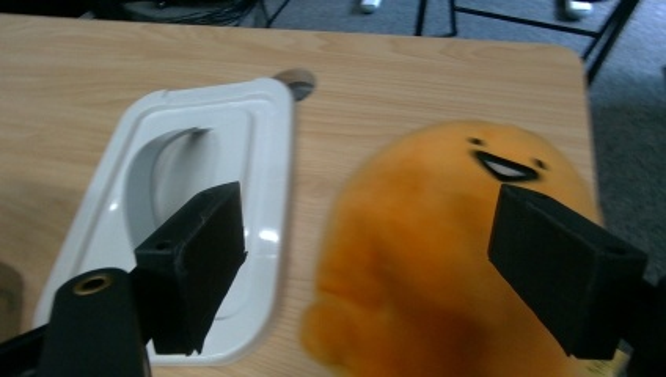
<question>Compared with the surface at (366, 117), is the surface at (613, 88) closer to the camera?</question>
<answer>No</answer>
<question>Can you see a white lid?</question>
<answer>Yes</answer>
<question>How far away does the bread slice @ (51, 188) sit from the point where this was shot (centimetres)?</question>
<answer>Not visible</answer>
<question>Depth reading at the surface at (448, 140) (centimetres)?</question>
<answer>14.9</answer>
